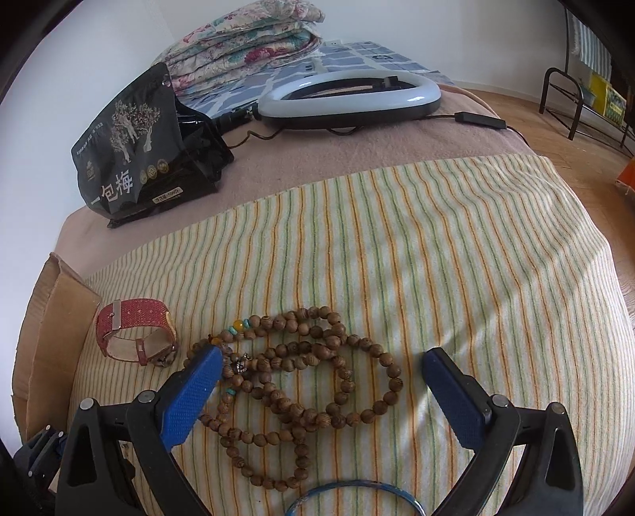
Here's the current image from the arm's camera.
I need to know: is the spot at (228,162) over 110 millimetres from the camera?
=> yes
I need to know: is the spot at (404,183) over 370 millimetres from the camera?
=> no
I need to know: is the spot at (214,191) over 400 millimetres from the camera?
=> no
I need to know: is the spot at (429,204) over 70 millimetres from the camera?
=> yes
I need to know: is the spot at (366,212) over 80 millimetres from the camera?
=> yes
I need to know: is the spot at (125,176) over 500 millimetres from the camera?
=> no
